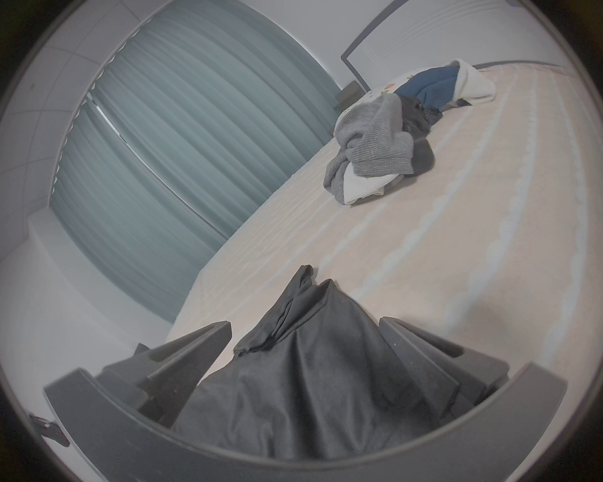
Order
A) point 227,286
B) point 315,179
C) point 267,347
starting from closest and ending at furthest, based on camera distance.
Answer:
point 267,347 → point 227,286 → point 315,179

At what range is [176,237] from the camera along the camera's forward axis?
4.307 feet

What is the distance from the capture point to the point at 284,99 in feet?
3.488

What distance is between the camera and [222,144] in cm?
110.5

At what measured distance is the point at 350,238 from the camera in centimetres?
21.4

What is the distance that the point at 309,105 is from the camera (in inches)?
45.48

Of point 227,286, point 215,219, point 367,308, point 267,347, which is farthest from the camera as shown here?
point 215,219

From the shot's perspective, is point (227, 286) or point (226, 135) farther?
point (226, 135)

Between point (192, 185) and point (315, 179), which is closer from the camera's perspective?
point (315, 179)

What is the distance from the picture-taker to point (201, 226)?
1328 mm

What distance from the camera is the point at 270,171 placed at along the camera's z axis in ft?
4.196

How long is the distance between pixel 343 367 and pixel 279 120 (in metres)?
1.499

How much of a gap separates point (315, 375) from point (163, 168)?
1679 mm

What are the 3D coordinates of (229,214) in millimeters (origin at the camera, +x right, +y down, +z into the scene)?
(-633, -234, 1349)

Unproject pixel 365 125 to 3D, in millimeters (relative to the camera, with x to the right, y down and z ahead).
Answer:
(98, -175, 204)

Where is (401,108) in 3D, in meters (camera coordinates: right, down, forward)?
(0.179, -0.237, 0.208)

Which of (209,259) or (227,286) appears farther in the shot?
(209,259)

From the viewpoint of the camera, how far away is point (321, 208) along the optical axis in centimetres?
34.2

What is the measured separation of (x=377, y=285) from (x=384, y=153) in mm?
160

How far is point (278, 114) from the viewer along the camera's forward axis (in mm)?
1100

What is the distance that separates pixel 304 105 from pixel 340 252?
1496 mm

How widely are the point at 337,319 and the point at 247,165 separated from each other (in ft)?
4.484

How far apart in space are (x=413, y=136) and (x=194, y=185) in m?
1.484
